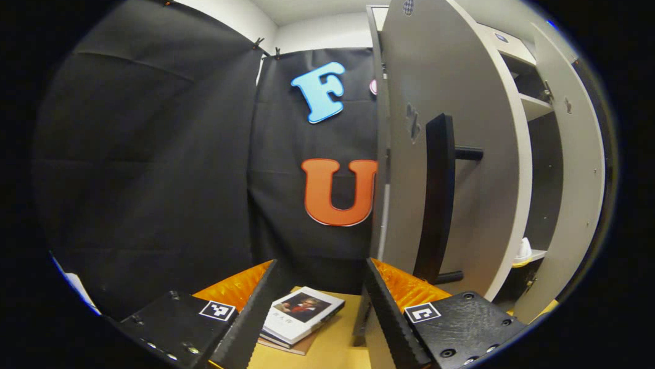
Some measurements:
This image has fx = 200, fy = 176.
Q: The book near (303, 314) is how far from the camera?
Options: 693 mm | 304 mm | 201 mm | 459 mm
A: 459 mm
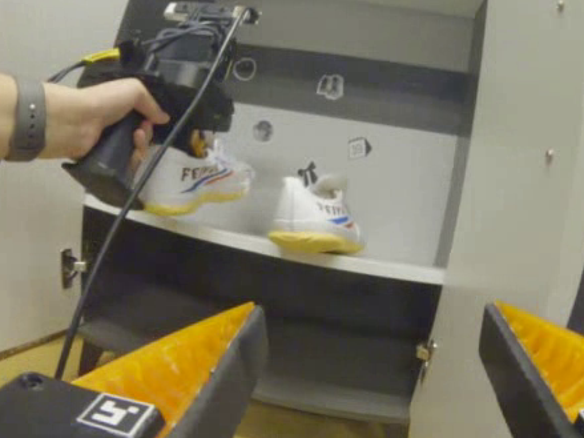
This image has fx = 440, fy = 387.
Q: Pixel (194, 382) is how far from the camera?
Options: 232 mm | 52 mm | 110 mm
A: 110 mm
